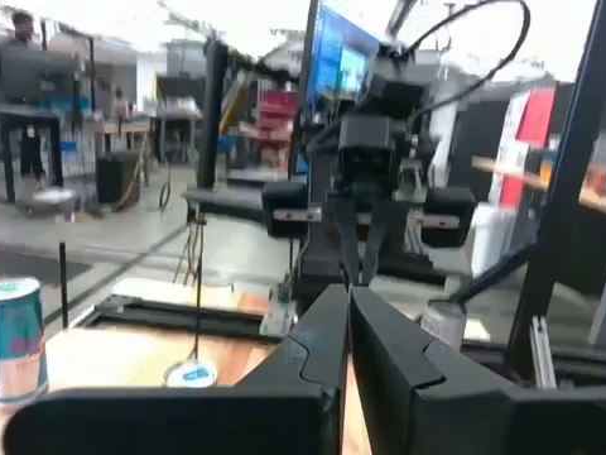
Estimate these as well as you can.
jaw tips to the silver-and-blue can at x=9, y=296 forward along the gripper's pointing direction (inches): 10
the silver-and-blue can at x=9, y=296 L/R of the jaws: left
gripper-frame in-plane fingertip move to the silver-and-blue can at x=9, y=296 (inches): left 12; down 6
